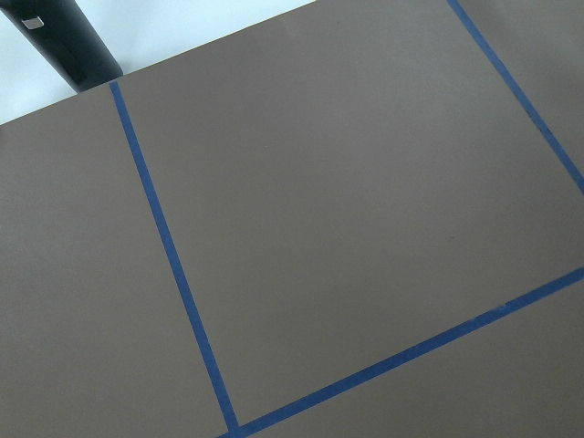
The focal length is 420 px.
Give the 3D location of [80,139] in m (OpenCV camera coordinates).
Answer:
(-0.233, -0.091, 0.466)

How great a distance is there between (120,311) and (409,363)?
27.4 cm

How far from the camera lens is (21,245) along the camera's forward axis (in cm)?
43.2

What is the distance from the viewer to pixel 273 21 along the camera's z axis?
19.72 inches

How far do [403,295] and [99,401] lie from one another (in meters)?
0.29

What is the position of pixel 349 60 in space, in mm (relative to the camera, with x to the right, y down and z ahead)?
(65, -182, 479)

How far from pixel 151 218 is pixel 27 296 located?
140 mm

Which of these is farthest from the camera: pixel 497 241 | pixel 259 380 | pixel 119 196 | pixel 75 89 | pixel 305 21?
pixel 75 89

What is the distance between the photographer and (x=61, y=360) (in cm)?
39.6

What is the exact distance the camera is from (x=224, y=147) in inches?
17.90

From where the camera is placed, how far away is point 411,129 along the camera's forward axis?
0.45m

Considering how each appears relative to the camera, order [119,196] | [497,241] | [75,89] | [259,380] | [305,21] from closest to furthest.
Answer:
[259,380] → [497,241] → [119,196] → [305,21] → [75,89]

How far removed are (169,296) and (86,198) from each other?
0.463 ft

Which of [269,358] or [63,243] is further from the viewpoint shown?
[63,243]

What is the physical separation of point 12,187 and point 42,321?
0.498 ft

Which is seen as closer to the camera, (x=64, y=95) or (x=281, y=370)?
(x=281, y=370)

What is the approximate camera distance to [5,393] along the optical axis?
0.39 metres

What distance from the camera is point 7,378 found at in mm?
394

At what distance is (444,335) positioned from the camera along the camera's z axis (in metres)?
0.39

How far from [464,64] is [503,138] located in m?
0.10

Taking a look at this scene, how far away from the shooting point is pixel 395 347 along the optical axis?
385mm

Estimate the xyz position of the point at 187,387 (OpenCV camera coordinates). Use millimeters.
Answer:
(-95, 150, 384)
